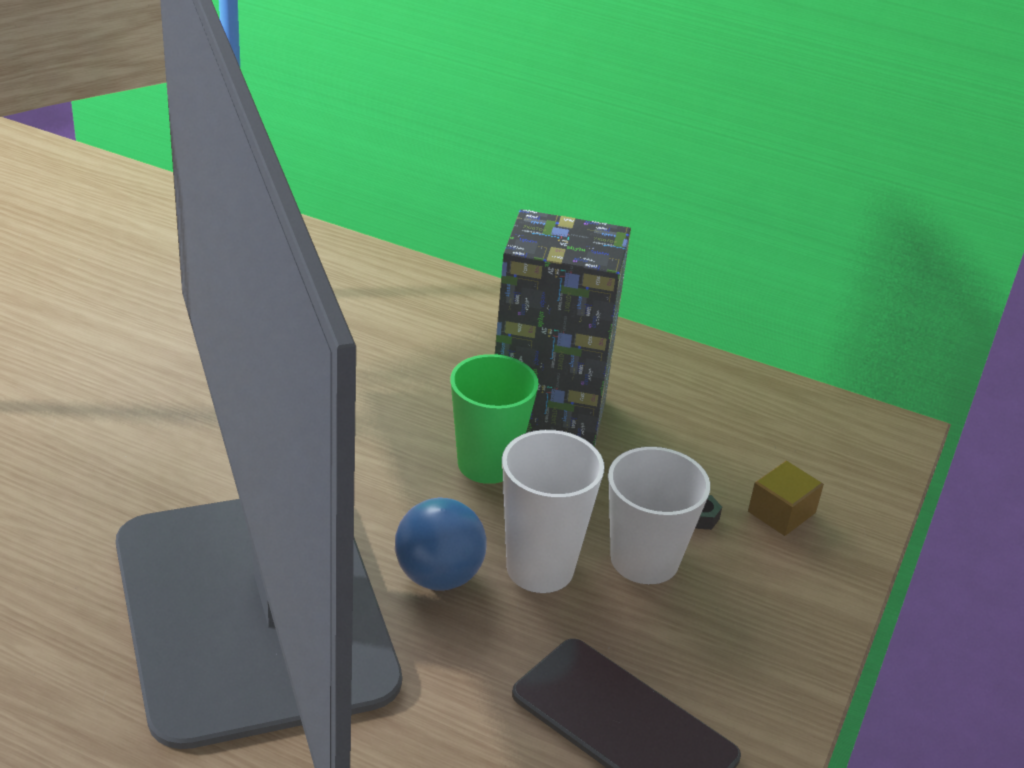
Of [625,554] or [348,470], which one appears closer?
[348,470]

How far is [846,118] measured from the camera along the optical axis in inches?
54.29

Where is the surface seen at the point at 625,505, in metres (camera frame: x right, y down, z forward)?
(0.081, 0.087, 1.039)

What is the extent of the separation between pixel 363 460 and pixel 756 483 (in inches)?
12.31

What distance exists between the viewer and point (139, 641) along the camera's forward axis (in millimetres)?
993

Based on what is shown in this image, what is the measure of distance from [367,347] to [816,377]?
520 millimetres

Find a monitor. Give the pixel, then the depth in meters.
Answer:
(273, 447), 0.790 meters

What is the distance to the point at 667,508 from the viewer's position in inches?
43.56

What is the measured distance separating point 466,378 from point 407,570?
18.3cm

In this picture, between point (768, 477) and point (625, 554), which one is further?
point (768, 477)

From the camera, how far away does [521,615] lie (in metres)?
1.052

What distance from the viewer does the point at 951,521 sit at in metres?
2.344

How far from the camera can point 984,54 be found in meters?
1.292

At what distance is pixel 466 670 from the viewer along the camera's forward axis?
3.306 ft

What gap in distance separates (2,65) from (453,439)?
45.0 cm

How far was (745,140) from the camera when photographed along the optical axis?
1436 millimetres

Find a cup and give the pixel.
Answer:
(488, 422)

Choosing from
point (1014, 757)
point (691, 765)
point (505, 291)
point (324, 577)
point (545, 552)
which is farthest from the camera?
point (1014, 757)

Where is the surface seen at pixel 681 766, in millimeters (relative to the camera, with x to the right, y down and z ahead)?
(110, 248, 947)
